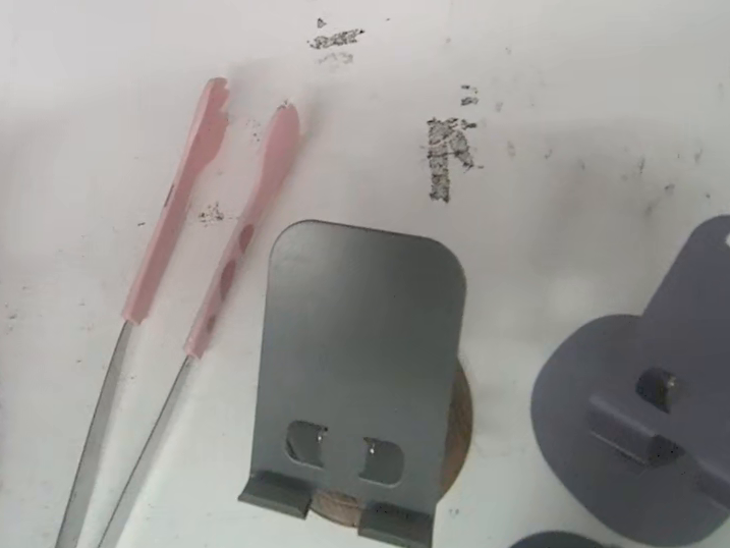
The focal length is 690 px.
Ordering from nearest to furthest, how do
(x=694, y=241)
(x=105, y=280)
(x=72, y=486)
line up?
1. (x=694, y=241)
2. (x=72, y=486)
3. (x=105, y=280)

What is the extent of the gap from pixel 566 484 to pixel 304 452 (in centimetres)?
11.7

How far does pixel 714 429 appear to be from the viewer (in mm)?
257

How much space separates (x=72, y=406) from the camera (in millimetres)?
320

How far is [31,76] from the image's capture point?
38.0 cm

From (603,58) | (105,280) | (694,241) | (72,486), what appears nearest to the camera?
(694,241)

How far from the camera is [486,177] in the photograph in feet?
1.171

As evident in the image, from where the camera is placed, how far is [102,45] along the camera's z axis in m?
0.387

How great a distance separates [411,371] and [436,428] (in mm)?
20

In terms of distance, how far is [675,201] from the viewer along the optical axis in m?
0.352

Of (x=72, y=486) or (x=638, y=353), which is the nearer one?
(x=638, y=353)

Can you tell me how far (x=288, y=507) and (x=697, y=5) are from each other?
32.3 centimetres

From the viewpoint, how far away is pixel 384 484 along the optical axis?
0.258m

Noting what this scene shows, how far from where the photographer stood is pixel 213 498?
1.014 feet

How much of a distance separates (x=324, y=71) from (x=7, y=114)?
19.0 centimetres

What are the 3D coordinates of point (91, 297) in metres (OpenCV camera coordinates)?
(-0.141, 0.011, 0.337)

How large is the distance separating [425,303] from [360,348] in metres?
0.027

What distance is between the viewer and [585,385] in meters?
0.324

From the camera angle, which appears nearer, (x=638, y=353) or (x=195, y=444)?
(x=638, y=353)

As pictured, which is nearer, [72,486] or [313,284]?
[313,284]

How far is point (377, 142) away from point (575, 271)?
11.1 cm

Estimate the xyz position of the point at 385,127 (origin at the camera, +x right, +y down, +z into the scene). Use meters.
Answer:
(0.009, -0.074, 0.366)

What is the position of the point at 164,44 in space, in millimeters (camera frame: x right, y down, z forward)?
(-120, -129, 386)
